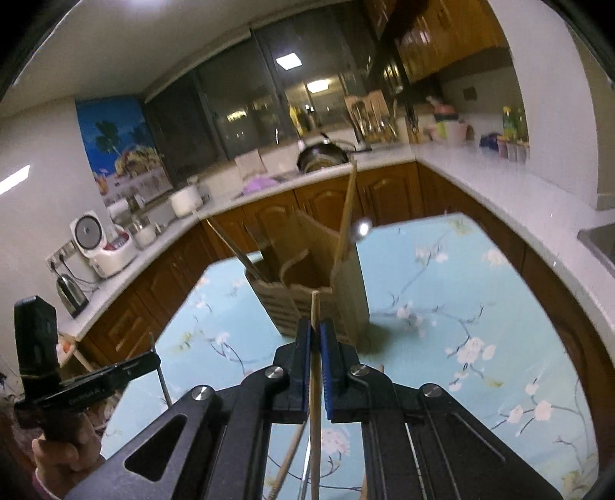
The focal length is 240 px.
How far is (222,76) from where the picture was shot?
1495 mm

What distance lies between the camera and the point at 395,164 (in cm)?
112.8

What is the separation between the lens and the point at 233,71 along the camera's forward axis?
1.465m

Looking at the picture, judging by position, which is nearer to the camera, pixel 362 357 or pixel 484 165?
pixel 362 357

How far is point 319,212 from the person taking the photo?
135.2 centimetres

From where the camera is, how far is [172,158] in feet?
6.354

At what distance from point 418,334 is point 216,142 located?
220.7 centimetres

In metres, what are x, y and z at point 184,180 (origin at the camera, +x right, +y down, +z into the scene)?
(-1.302, -0.851, 2.057)

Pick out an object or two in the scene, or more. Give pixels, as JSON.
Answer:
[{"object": "rice cooker", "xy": [104, 246]}, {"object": "wooden chopstick", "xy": [315, 308]}]

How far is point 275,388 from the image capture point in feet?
0.232

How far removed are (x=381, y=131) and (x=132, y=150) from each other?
212.5cm

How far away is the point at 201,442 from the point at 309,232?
0.930ft

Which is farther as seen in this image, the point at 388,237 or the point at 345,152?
the point at 345,152

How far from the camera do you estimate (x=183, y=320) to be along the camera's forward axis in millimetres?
518

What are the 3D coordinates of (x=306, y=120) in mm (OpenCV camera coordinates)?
(-46, -1085, 1554)

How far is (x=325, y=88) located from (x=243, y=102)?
2.328 feet

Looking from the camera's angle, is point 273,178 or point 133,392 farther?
point 273,178

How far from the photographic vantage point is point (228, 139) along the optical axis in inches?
71.73
